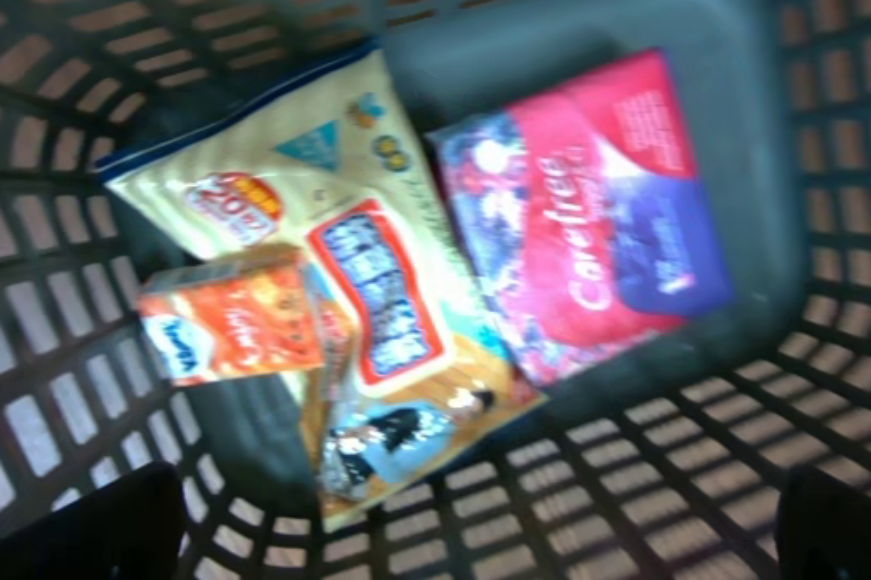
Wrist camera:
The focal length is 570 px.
The gripper tips — how far from the small orange tissue pack in centimeters? A rough figure will do. Digits only.
20
Based on this wrist cam shot, is the pink-and-purple soft packet left of where the TCP is now? (yes/no)
No
Move the end effector until it points at the yellow printed foil bag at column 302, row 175 — how far in each direction, sideways and vertical in centimeters? A rough figure will do. Digits only. Use signs: + is right and up.
(-8, +1)
Along the gripper's pointing direction, would the yellow printed foil bag lie beyond a 10 centimeters advance? (yes/no)
Yes
I need the approach-axis distance from the fingertips to the pink-and-purple soft packet. I need it in centimeters. A rough figure will do. Digits only.
18
